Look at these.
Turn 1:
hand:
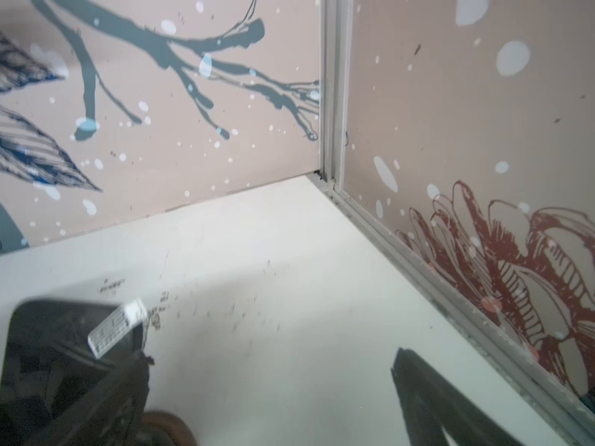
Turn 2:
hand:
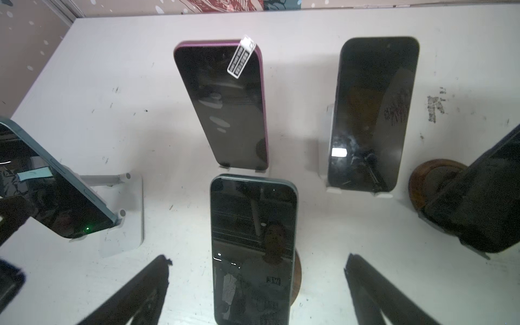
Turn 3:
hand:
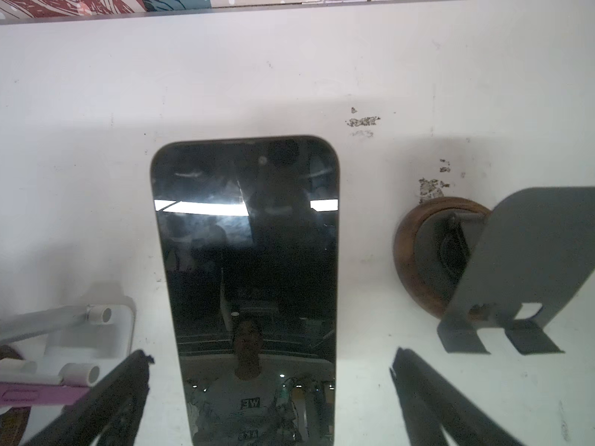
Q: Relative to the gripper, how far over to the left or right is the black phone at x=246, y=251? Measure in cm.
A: left 1.0 centimeters
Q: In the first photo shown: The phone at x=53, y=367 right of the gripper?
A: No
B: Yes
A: A
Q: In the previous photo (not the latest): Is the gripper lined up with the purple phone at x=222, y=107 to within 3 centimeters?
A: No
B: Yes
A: A
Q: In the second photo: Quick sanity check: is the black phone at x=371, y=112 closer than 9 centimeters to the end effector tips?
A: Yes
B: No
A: B
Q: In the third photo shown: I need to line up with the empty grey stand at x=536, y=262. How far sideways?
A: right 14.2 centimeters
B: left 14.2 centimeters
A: A
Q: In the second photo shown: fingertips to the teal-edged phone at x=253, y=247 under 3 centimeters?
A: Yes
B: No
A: B
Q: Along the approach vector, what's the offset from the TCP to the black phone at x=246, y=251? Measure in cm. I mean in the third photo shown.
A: 2.3 centimeters
